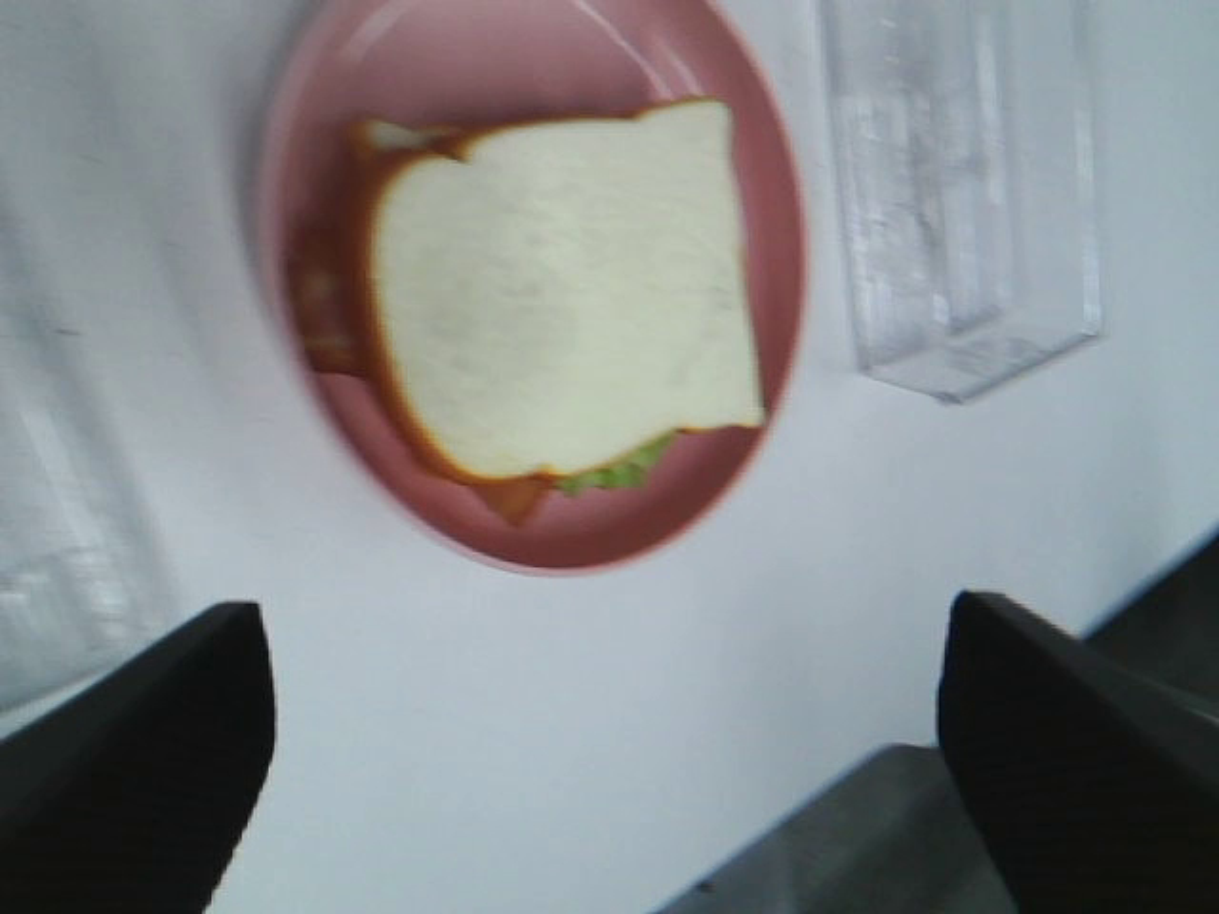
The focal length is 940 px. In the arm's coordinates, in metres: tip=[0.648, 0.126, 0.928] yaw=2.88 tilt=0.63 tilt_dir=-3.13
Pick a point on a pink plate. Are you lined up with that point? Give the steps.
Pink plate: pixel (408, 61)
Spot straight below the gripper: (209, 408)
Gap right in the picture ≈ 0.062 m
Gap up in the picture ≈ 0.101 m
Picture right, in the arm's axes = (cos(yaw), sin(yaw)) = (cos(2.88), sin(2.88)) = (-0.966, 0.259)
Picture up, in the arm's axes = (-sin(yaw), cos(yaw)) = (-0.259, -0.966)
Move = gap right × picture right + gap up × picture up = 0.062 × (-0.966, 0.259) + 0.101 × (-0.259, -0.966) = (-0.086, -0.082) m
New position = tip + move = (0.648, 0.126) + (-0.086, -0.082) = (0.562, 0.044) m
Length of the move = √((-0.086)² + (-0.082)²) = 0.119 m
Lined up (within 0.02 m)? 0.119 ≥ 0.02, so no
